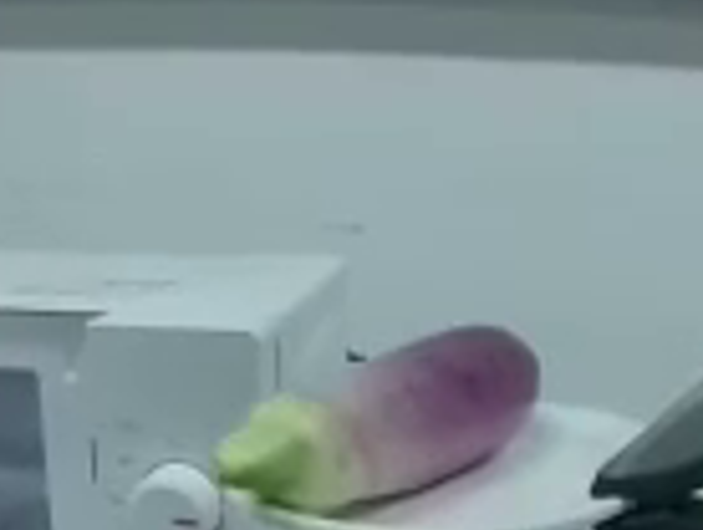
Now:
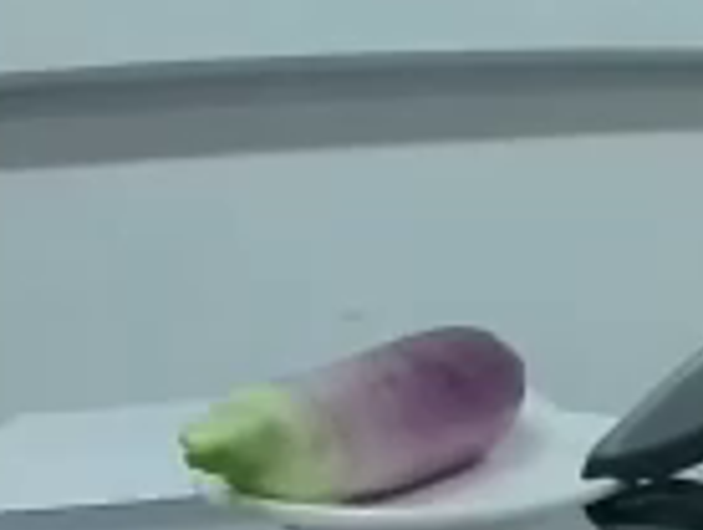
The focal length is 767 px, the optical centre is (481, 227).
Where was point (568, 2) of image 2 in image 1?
out of view
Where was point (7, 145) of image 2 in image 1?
[37, 31]
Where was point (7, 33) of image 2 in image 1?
out of view
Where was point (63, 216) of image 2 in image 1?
[82, 103]
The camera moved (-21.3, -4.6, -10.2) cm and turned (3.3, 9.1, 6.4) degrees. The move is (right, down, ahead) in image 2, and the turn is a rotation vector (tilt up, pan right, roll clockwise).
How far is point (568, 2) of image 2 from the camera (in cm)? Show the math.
Same point in image 1: out of view, so can't triangulate
Estimated depth ~ 150.8 cm
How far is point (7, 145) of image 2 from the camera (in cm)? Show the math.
Same point in image 1: (37, 31)
Lens distortion: too large to triangulate
Estimated depth ~ 135.3 cm
